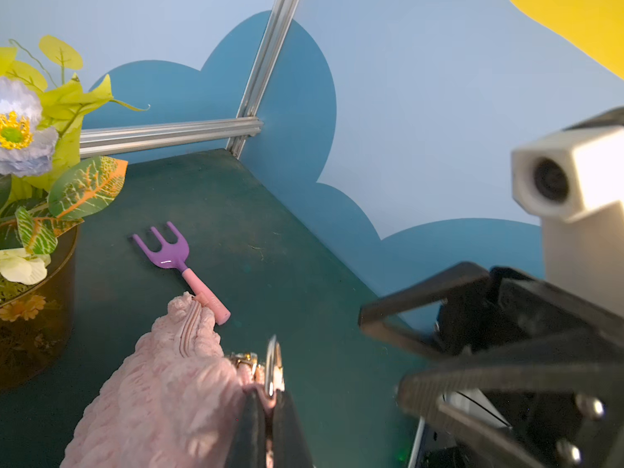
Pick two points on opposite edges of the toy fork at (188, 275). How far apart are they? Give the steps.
Actual size ≈ 19.6 cm
Opposite edges: (150, 228), (225, 321)
Size in pixels = √((225 - 150)² + (321 - 228)²) = 119 px
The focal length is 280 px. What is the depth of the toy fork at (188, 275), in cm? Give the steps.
Distance from the camera = focal length · actual size / size in pixels = 280 · 19.6 / 119 = 46.1 cm
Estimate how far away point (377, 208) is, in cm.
64.4
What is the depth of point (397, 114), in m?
0.56
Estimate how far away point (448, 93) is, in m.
0.50
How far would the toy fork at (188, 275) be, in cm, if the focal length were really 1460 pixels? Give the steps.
Distance from the camera = focal length · actual size / size in pixels = 1460 · 19.6 / 119 = 240.5 cm
